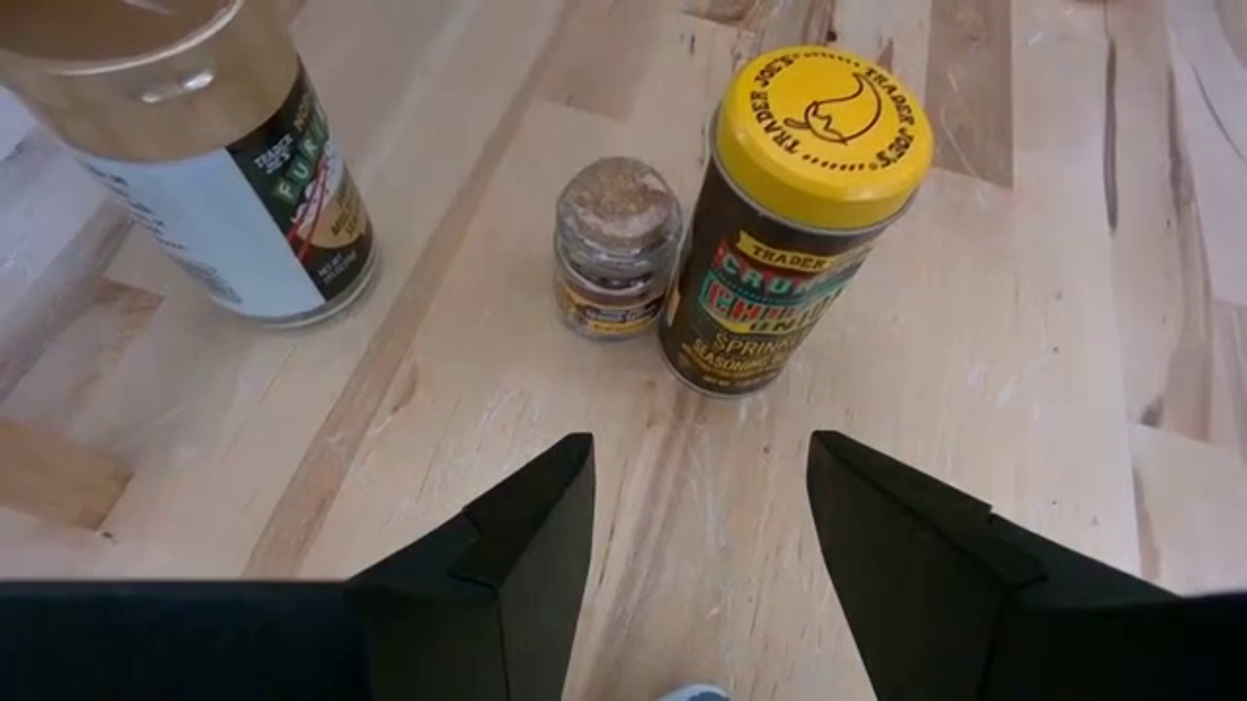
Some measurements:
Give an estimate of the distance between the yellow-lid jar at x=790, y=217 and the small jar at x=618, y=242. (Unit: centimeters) 6.1
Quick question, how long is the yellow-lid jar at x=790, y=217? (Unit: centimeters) 11.4
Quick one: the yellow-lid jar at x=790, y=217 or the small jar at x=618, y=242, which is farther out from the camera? small jar
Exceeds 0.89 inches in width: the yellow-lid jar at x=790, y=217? yes
